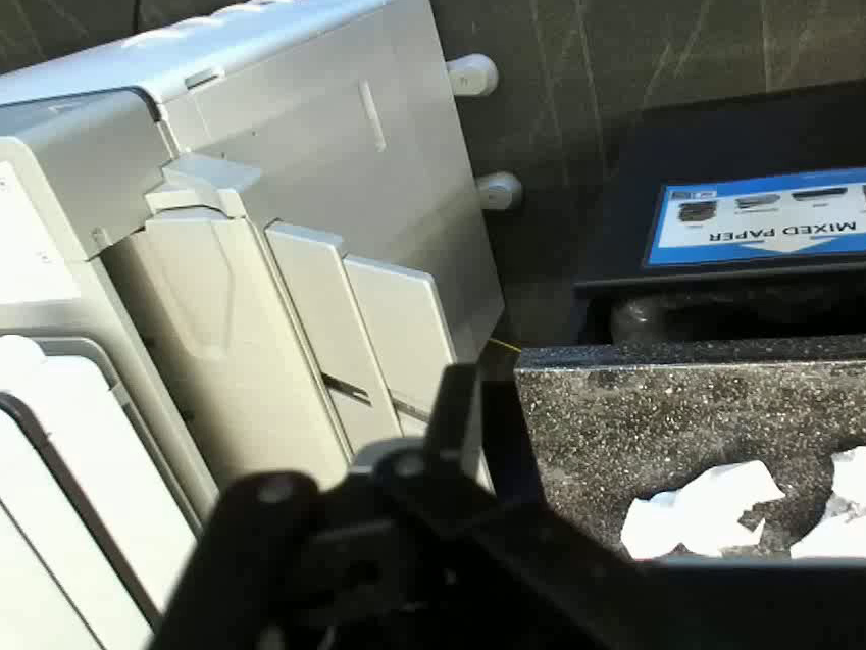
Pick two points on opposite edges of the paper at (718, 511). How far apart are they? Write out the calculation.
True size ≈ 15.6 cm
Edges: (620, 542), (782, 491)
Size in pixels = √((782 - 620)² + (542 - 491)²) = 170 px
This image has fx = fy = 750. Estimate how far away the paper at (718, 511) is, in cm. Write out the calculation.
Distance = focal length · true size / size in pixels = 750 · 15.6 / 170 = 68.8 cm
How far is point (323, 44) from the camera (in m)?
1.00
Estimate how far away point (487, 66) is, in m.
1.38
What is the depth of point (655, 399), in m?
0.62
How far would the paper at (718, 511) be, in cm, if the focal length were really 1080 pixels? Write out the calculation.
Distance = focal length · true size / size in pixels = 1080 · 15.6 / 170 = 99.1 cm
